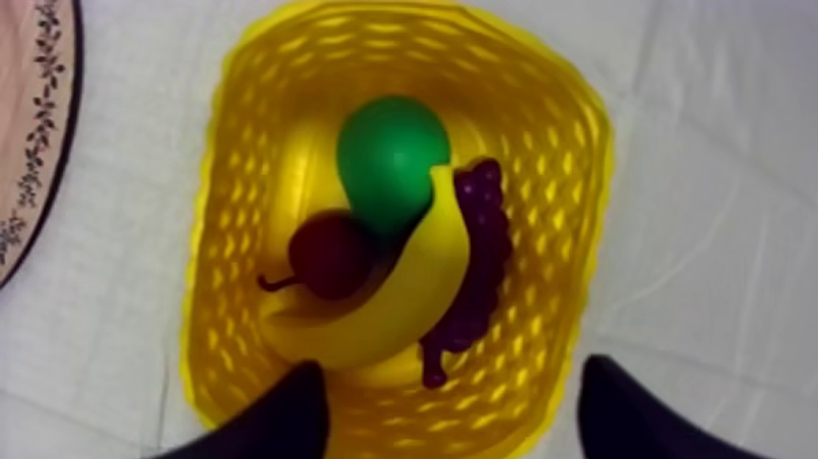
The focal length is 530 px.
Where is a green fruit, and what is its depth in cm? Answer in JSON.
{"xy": [394, 144], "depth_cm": 25.2}
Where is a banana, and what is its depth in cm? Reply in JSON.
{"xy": [356, 339], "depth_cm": 25.6}
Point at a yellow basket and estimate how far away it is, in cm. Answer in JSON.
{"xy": [333, 53], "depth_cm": 23.8}
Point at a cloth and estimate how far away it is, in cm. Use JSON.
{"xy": [751, 280], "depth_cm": 39.0}
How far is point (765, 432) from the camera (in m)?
0.425
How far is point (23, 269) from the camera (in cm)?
25.0
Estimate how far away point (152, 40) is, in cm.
25.5
